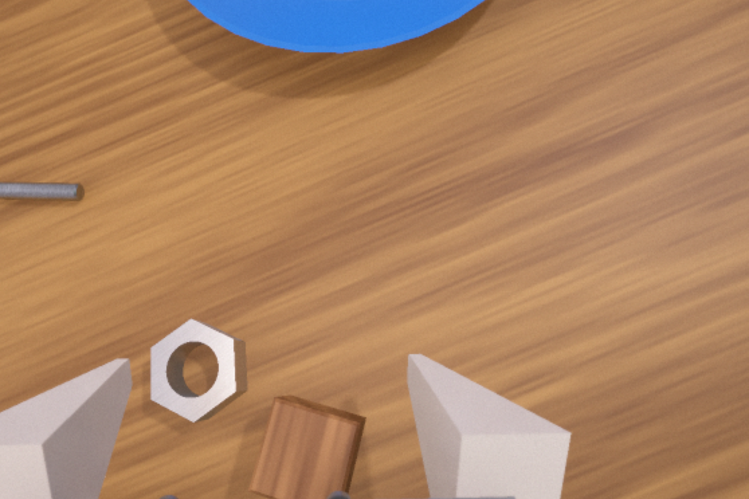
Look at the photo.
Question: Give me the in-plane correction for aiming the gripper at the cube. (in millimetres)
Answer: 11 mm to the right and 30 mm down in the gripper's frame.

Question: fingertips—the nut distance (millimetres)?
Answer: Around 59 mm to the nut.

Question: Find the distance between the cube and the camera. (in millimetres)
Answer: The depth is 183 mm.

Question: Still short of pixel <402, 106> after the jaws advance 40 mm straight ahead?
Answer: yes

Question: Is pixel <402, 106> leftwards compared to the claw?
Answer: no

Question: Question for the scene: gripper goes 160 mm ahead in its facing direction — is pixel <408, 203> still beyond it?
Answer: no

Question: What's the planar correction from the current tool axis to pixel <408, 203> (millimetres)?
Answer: 54 mm to the right and 32 mm up to line up with pixel <408, 203>.

